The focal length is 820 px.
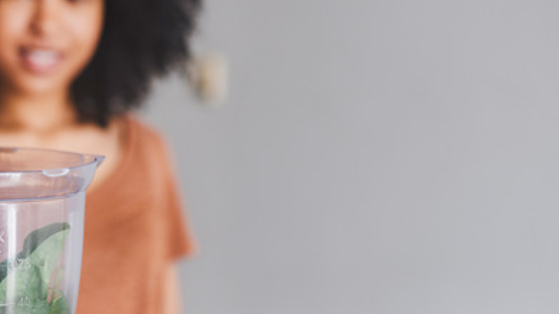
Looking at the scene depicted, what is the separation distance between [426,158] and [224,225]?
885 mm

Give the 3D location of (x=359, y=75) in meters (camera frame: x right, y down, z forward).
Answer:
(0.24, -0.25, 2.63)

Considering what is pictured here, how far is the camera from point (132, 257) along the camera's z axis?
1.40 meters

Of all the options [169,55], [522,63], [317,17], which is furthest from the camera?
[317,17]

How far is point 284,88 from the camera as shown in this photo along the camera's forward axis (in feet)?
9.26

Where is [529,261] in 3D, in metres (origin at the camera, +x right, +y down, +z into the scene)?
(0.65, 0.28, 2.26)

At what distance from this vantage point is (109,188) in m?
1.40

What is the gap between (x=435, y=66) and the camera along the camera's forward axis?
8.00 feet

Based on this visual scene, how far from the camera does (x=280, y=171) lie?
287 centimetres

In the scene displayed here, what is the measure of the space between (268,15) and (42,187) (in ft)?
7.98

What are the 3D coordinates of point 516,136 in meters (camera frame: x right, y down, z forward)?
(0.62, -0.05, 2.27)

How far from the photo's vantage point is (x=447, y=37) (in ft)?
7.86

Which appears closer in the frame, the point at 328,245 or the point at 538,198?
the point at 538,198

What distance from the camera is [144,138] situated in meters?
1.51

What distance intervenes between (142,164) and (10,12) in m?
0.45

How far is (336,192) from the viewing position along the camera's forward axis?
272cm

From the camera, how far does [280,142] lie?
2.86 meters

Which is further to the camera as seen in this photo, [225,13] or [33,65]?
[225,13]

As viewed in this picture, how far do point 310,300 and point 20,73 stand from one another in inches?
73.5

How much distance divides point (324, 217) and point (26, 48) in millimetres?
1770

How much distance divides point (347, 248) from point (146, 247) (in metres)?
1.36

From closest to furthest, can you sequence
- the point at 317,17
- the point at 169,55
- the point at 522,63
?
the point at 169,55 < the point at 522,63 < the point at 317,17

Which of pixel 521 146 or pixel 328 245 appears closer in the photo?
pixel 521 146
